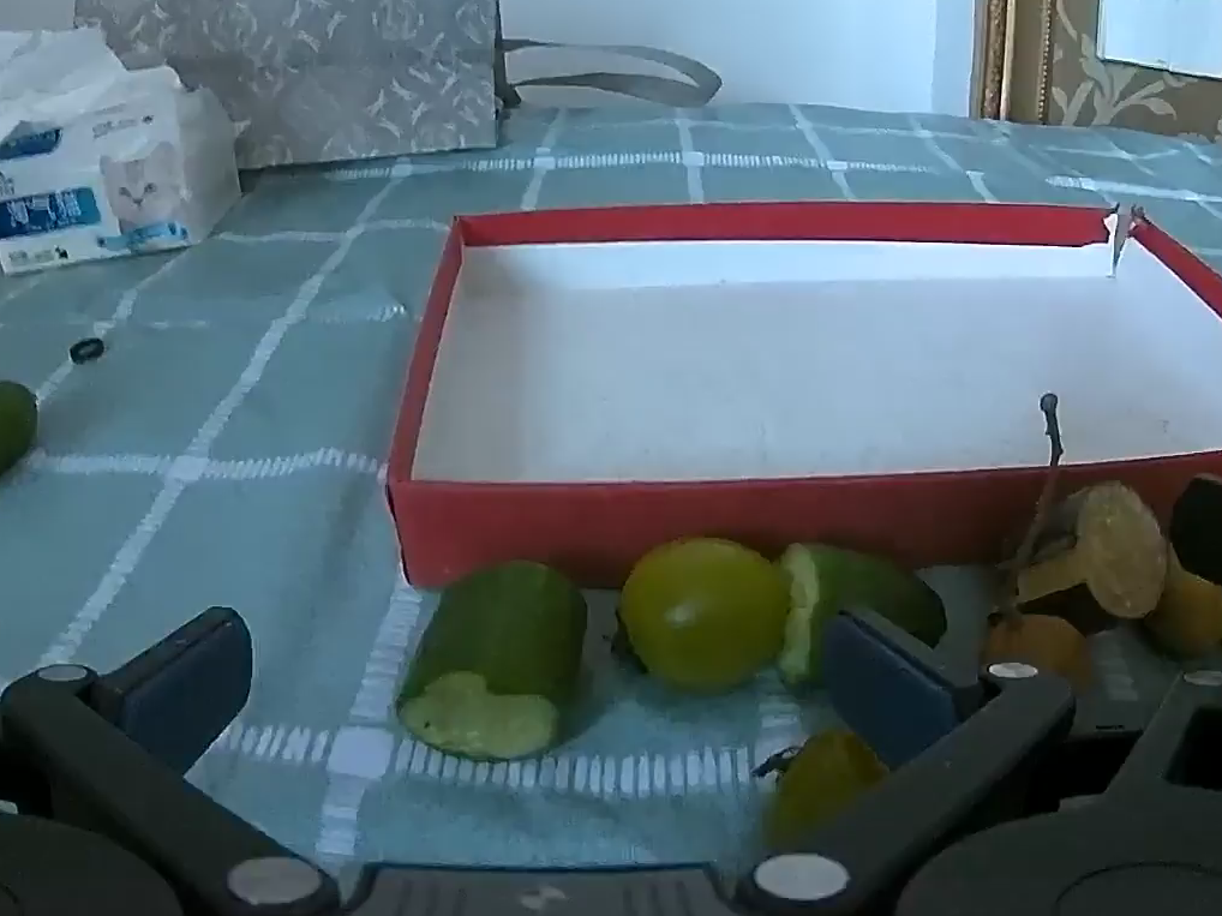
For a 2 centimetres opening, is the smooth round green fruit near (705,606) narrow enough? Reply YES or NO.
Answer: NO
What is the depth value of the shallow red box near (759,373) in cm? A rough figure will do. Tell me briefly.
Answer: It's about 31 centimetres away.
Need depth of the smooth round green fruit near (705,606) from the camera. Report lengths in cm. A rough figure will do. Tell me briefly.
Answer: I'd estimate 18 centimetres.
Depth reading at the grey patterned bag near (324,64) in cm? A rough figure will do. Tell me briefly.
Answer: About 53 centimetres from the camera.
